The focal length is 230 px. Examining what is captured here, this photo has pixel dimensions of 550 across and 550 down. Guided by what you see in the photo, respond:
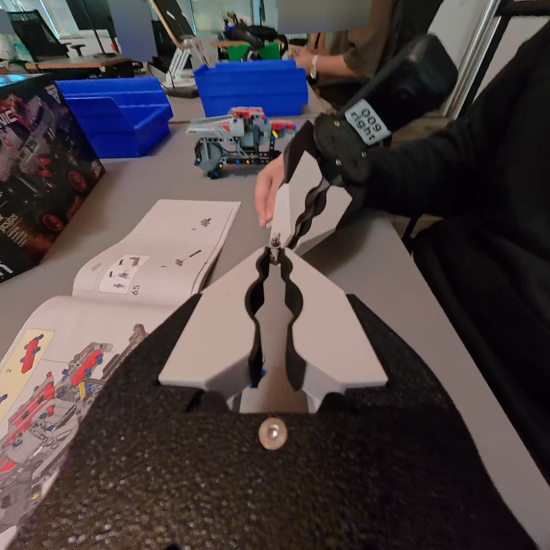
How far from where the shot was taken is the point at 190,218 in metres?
0.32

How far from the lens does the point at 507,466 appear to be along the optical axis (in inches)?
5.25

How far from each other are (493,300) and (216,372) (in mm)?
250

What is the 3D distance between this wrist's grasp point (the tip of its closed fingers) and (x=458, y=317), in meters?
0.20

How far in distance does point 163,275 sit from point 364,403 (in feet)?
0.72

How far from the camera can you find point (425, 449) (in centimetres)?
5.1

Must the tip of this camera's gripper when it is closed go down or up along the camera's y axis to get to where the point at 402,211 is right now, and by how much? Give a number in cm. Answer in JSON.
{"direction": "up", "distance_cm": 7.9}

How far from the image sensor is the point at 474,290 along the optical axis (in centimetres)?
22.2

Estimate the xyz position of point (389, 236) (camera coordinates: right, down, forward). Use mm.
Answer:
(140, -48, 283)

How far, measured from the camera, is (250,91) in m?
0.60

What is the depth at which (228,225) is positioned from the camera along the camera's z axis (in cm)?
30.4

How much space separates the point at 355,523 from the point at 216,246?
0.853ft

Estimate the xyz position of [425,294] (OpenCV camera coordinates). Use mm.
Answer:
(144, 18, 220)

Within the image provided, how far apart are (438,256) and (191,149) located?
502 millimetres

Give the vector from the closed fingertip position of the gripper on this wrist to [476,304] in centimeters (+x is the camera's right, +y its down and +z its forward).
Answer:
(18.8, 4.2, 6.3)

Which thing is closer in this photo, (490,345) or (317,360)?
(317,360)

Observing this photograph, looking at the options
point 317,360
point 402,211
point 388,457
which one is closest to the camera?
point 388,457

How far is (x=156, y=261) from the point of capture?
24.6 cm

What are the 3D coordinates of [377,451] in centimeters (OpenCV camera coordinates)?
(2.1, 3.6, 4.7)

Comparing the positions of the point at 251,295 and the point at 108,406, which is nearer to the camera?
the point at 108,406

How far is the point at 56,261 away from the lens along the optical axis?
26.6 cm

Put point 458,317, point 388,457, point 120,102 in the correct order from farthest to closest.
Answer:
point 120,102 > point 458,317 > point 388,457

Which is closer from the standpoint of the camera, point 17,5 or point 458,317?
point 458,317

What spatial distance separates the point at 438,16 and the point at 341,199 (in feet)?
14.68

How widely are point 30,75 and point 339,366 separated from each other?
51.6 centimetres

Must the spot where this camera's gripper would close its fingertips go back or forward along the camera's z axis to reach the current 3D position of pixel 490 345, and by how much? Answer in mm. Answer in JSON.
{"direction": "forward", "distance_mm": 47}

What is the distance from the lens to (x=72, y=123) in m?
0.36
